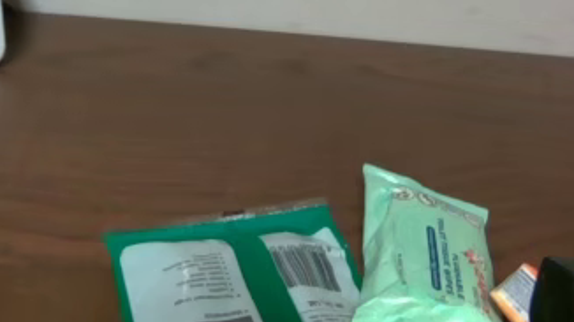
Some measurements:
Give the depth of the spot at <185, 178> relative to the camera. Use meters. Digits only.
0.389
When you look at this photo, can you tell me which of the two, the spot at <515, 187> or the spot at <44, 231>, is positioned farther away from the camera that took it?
spot at <515, 187>
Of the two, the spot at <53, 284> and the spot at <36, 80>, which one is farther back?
spot at <36, 80>
